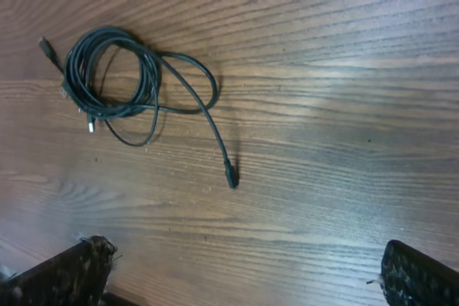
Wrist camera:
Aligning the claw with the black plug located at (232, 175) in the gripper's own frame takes 2.0cm to the left and 7.3cm down.
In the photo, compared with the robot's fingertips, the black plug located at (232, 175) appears higher.
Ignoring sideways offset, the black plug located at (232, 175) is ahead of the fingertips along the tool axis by 18.4cm.
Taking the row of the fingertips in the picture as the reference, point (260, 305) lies below it.
